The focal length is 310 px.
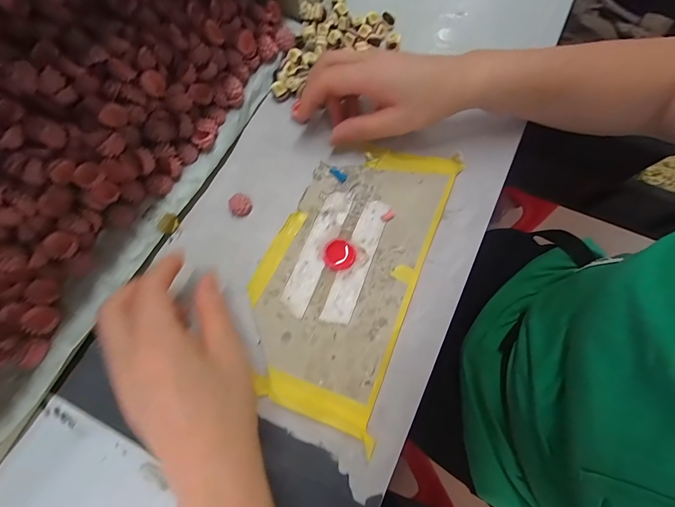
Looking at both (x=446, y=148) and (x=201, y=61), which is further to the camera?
(x=446, y=148)

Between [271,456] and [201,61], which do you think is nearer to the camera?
[271,456]

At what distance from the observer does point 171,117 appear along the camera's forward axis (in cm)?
27.4

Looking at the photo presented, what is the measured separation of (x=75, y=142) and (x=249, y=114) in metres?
0.144

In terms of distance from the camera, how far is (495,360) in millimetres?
356

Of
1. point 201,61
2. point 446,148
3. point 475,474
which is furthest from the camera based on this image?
point 475,474

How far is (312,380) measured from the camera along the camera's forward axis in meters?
0.236

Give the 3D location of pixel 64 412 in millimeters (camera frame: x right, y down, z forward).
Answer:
(-196, 115, 226)

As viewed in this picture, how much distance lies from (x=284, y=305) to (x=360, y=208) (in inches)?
4.30

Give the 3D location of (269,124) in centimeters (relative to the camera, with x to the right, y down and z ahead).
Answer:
(-6.8, -13.0, 31.6)

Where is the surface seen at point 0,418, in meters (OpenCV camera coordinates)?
(-0.229, 0.112, 0.213)

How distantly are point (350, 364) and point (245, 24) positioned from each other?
0.325m

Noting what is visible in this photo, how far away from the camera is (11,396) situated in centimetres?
21.7

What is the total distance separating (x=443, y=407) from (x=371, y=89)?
0.375 metres

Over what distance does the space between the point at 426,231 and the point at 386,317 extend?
0.087 m

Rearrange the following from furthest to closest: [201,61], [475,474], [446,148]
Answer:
[475,474] → [446,148] → [201,61]

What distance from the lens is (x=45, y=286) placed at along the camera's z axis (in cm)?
23.4

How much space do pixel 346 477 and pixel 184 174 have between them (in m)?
0.275

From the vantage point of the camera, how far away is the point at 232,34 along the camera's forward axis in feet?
0.962

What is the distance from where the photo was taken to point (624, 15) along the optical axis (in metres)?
0.552

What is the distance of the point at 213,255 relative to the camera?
26.9 centimetres

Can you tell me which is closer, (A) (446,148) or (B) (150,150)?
(B) (150,150)

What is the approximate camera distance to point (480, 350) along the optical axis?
374 millimetres
